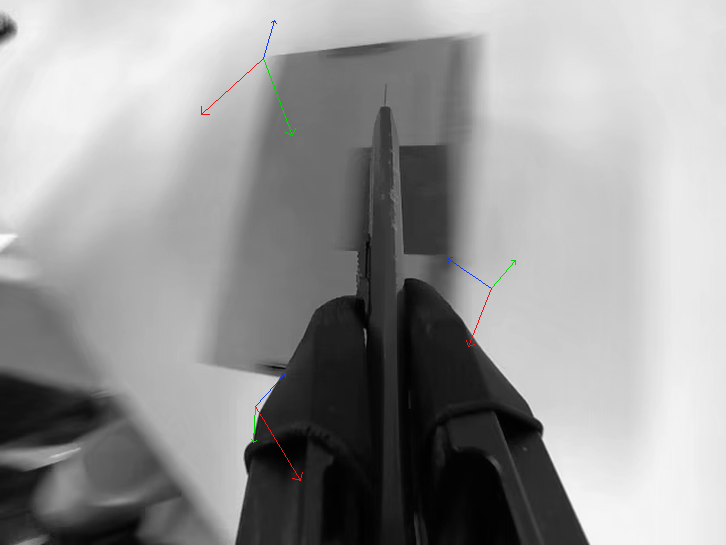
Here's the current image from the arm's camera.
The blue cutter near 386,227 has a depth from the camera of 92 millimetres.
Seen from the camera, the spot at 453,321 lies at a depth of 75 millimetres.
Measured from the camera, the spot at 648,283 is 197 millimetres away.
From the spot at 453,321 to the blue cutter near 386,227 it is 27 millimetres.
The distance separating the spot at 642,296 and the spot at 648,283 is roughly 7 millimetres.
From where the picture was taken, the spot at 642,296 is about 196 millimetres away.
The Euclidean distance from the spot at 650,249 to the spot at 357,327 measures 182 millimetres.
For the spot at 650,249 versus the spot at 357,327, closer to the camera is the spot at 357,327.
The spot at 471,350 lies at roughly 68 millimetres from the camera.
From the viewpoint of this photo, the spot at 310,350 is 70 millimetres away.
